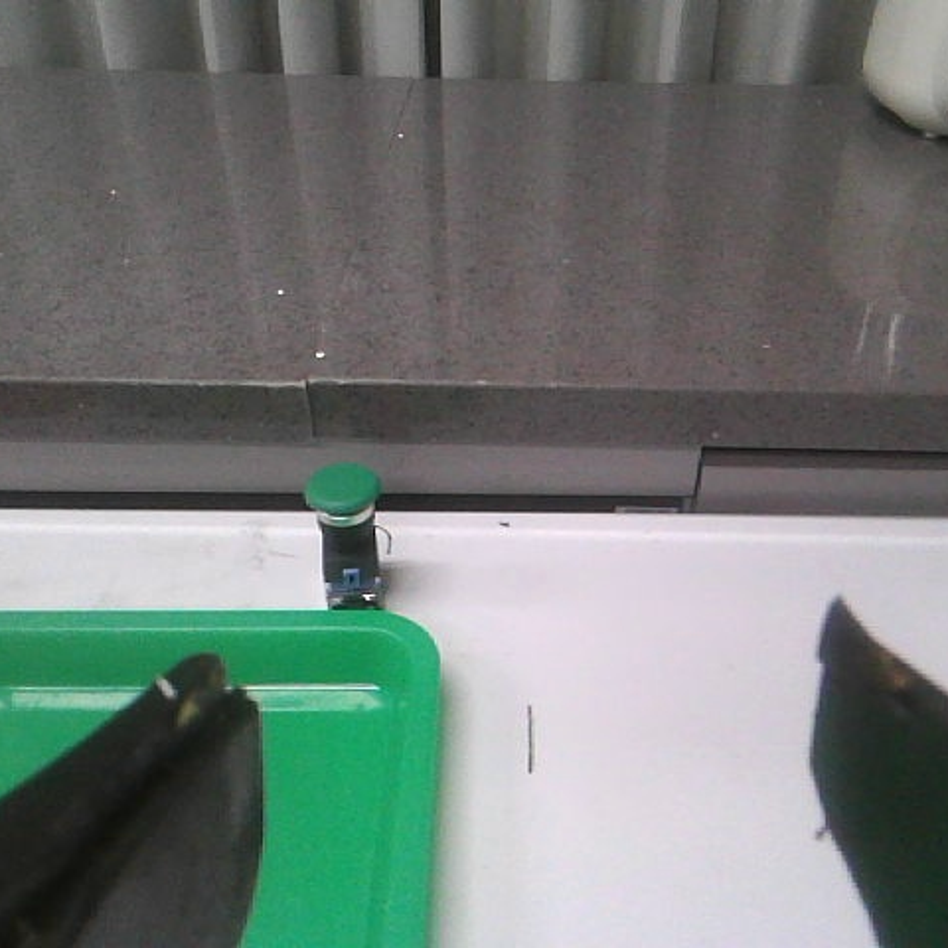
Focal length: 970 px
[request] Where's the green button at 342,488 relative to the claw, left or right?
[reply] left
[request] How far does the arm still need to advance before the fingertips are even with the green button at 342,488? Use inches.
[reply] 14.0 inches
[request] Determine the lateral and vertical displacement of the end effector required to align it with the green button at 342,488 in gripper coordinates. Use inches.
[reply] left: 3.5 inches and down: 4.7 inches
